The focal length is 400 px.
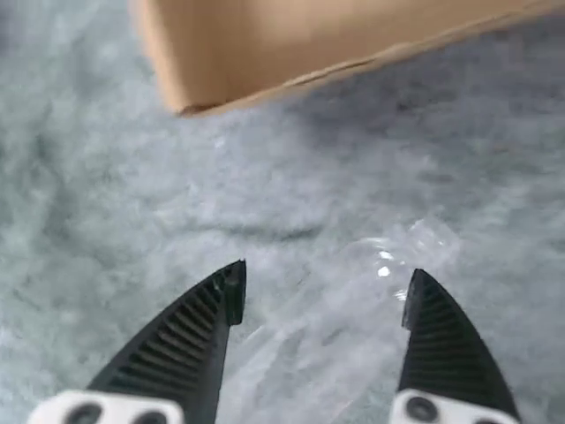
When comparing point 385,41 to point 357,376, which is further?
point 357,376

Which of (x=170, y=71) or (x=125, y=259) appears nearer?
(x=170, y=71)

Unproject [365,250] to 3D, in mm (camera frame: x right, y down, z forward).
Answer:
(31, 15, 164)

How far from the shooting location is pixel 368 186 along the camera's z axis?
0.157 m

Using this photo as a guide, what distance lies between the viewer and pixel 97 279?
0.191 metres

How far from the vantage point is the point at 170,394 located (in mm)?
81

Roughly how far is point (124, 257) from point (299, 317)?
85 millimetres

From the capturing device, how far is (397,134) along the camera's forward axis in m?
0.149

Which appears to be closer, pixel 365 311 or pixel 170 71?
pixel 170 71

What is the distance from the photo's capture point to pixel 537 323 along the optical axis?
0.532ft

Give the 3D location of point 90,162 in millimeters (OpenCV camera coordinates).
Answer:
(-87, -22, 174)

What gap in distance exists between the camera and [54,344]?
207 millimetres

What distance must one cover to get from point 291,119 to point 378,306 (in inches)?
3.40

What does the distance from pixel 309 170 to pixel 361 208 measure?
0.026 meters

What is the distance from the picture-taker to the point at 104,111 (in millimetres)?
167

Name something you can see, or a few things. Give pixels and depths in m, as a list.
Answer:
- table (80, 185): 0.178 m
- cardboard box (266, 53): 0.152 m

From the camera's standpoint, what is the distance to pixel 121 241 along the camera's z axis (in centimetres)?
18.3
